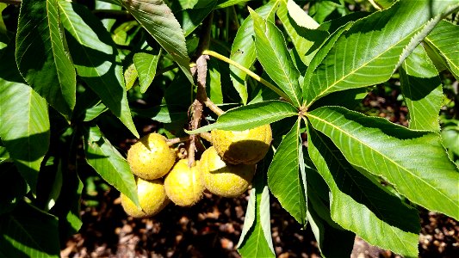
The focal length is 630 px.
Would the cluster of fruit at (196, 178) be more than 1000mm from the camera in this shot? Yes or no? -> no
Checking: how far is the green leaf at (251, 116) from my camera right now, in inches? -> 16.0in
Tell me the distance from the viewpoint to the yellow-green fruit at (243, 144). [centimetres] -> 43.3cm
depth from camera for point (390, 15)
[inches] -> 14.9in
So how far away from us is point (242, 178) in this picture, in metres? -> 0.471m
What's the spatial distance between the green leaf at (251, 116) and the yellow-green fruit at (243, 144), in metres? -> 0.034m
